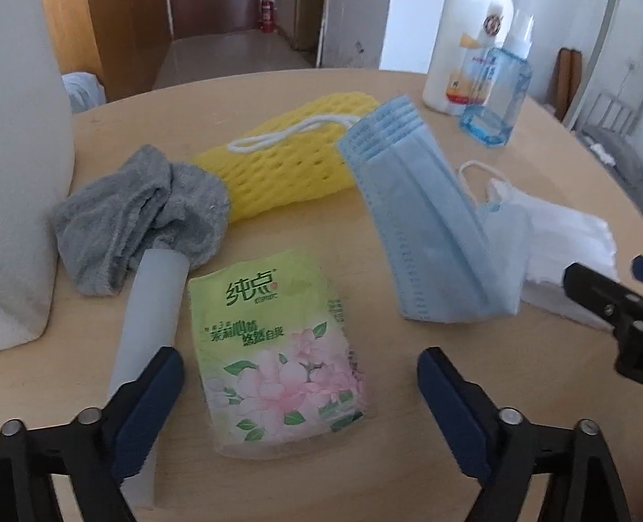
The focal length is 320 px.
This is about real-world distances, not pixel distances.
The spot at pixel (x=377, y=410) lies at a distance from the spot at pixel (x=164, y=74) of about 274.2 centimetres.
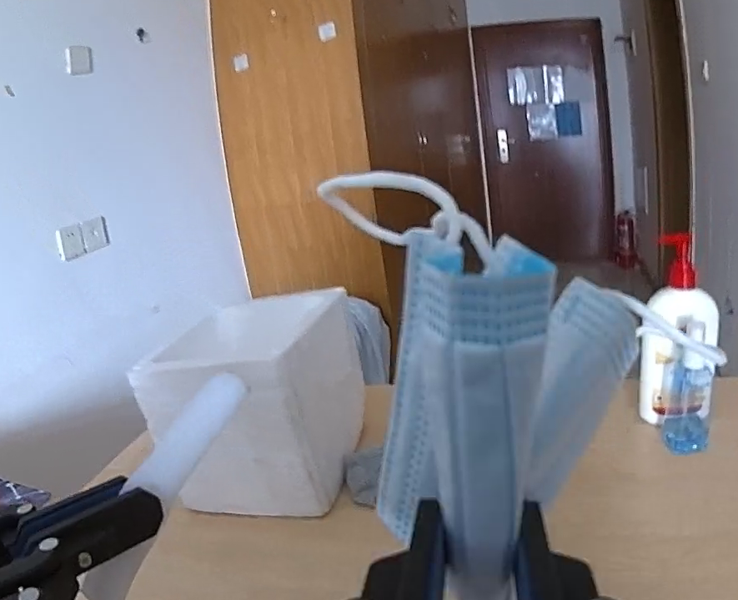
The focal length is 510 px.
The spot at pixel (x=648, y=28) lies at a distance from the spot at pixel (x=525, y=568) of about 322.4 centimetres.
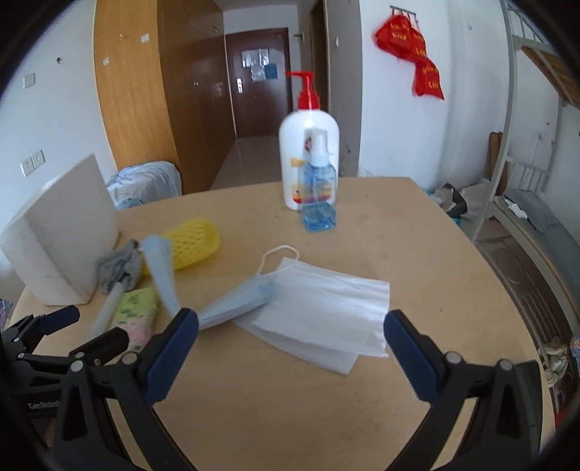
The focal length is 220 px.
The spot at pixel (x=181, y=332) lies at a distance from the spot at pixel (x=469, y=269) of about 31.0 centimetres.
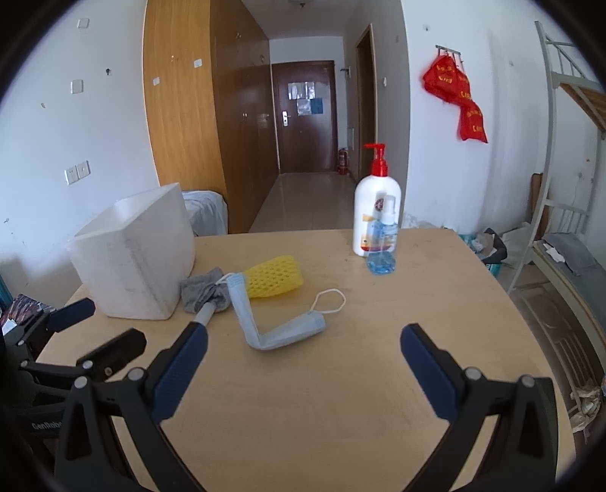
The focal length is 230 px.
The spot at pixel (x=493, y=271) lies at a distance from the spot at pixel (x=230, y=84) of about 249.0 centimetres.
